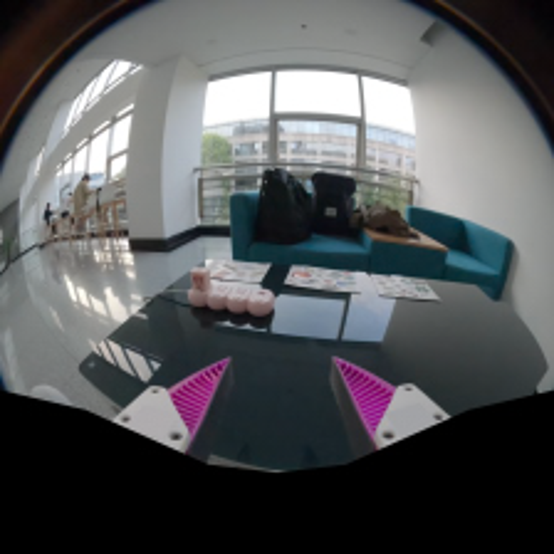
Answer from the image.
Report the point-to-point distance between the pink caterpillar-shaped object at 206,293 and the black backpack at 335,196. Around 1141 millimeters
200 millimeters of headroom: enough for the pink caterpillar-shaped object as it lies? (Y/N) Y
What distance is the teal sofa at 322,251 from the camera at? Around 1003 millimeters
